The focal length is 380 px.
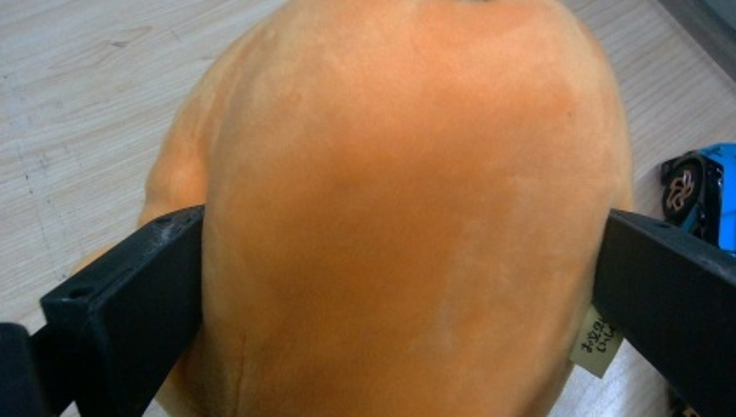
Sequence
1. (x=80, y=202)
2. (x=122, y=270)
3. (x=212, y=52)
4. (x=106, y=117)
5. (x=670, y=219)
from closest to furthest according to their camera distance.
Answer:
(x=122, y=270), (x=670, y=219), (x=80, y=202), (x=106, y=117), (x=212, y=52)

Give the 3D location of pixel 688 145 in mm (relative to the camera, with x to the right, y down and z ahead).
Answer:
(149, -30, 174)

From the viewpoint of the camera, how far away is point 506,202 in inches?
3.06

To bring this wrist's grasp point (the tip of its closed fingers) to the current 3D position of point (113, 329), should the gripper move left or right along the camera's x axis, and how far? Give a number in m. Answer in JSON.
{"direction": "left", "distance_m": 0.048}

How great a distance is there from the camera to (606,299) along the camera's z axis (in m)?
0.08

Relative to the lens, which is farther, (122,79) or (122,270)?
(122,79)

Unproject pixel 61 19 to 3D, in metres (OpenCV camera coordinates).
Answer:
(-0.202, -0.124, 0.247)

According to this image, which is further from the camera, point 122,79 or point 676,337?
point 122,79

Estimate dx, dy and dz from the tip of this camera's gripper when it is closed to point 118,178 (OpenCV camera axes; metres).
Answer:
(-0.129, -0.022, 0.066)

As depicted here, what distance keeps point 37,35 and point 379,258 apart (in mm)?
295

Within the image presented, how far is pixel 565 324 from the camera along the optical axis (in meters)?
0.08

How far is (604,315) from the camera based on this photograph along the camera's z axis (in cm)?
8.2

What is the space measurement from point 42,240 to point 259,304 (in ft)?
0.49

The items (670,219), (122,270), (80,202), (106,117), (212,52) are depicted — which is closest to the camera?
(122,270)

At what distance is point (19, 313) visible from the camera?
14.9cm

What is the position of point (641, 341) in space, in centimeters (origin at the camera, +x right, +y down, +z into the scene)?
(5.4, 2.6, 7.4)

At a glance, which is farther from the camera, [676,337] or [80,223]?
[80,223]

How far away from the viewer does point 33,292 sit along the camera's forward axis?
0.500 ft

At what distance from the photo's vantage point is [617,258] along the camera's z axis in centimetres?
7.9

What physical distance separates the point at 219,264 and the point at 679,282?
0.09 m

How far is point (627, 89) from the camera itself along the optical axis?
0.632 ft

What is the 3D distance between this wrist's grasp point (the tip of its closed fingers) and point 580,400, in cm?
8.4

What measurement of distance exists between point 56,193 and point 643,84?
0.30 m

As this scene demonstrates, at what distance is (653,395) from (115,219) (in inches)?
8.67

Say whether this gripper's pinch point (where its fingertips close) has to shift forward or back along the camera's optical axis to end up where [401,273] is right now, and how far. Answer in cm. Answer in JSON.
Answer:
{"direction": "back", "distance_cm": 3.9}

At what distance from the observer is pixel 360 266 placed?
75 millimetres

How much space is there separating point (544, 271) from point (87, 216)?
18.8 centimetres
